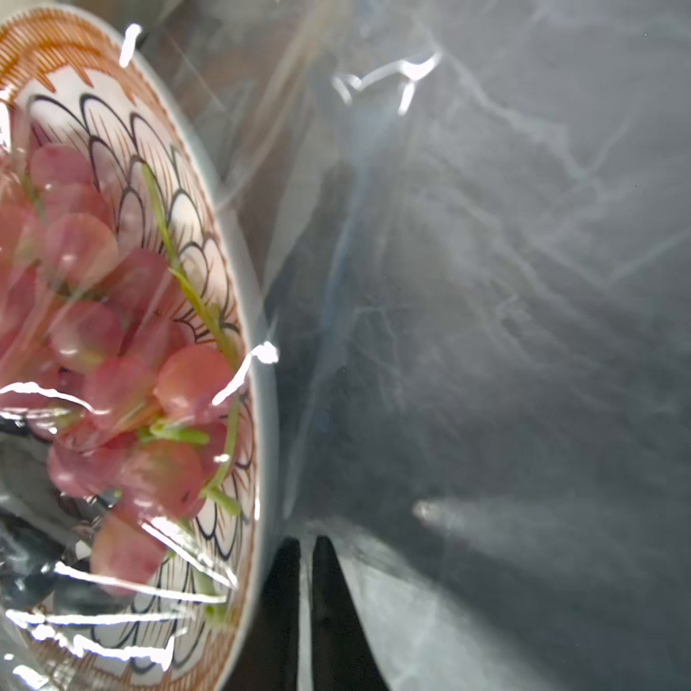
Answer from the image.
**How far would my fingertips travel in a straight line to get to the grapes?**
About 0.075m straight-line.

